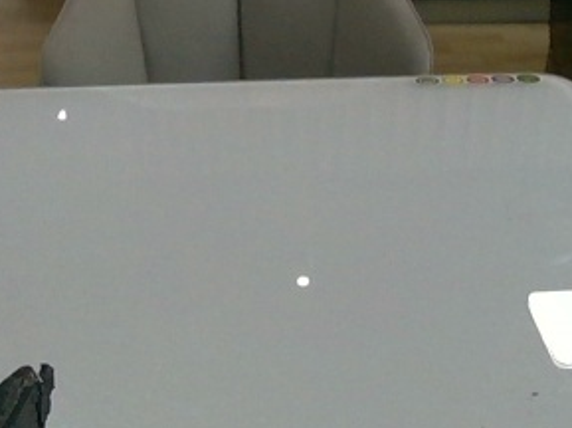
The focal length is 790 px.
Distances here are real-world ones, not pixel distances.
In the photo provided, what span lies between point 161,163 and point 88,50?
0.946 ft

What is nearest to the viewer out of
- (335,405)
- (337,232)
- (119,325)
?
(335,405)

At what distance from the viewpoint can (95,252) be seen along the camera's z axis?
60.7cm

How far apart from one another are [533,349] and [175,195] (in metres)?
0.327

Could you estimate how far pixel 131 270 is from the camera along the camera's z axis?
23.02 inches

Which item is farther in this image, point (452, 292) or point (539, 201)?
point (539, 201)

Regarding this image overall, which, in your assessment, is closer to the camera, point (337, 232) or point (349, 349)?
point (349, 349)

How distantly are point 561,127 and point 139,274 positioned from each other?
1.486 ft

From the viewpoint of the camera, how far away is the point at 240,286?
0.566 meters

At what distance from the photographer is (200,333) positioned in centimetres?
51.9

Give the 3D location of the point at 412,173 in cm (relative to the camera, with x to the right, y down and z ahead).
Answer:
(11.3, -3.7, 71.1)

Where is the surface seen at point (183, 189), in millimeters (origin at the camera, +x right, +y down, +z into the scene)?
(-90, -22, 691)

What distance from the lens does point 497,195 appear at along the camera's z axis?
0.677 m

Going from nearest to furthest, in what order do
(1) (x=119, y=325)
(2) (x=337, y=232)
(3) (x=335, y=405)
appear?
(3) (x=335, y=405) < (1) (x=119, y=325) < (2) (x=337, y=232)

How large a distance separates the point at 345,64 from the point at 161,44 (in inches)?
9.57

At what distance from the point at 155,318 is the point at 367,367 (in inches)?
5.79

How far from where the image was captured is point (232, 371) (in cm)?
48.9

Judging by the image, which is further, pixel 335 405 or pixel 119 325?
pixel 119 325

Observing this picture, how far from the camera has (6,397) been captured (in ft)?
0.296

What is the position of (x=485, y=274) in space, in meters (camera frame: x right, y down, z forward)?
(0.145, 0.044, 0.576)

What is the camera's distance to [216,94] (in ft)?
2.845

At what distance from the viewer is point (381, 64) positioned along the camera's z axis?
96.8cm

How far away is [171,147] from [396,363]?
1.186ft
